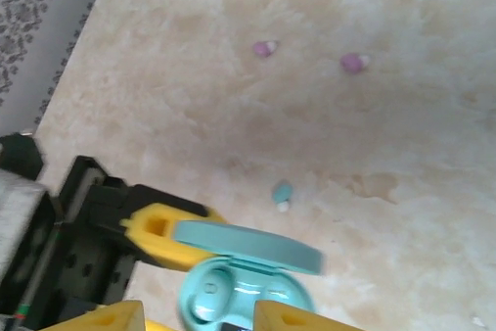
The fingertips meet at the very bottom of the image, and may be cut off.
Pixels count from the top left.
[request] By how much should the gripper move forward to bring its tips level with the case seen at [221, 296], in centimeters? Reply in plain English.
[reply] For the fingertips to be even with the case seen at [221, 296], the arm must advance 5.2 centimeters.
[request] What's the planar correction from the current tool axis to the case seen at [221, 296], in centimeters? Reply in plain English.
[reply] The alignment correction needed for the case seen at [221, 296] in gripper coordinates is 1.0 centimeters to the right and 4.2 centimeters down.
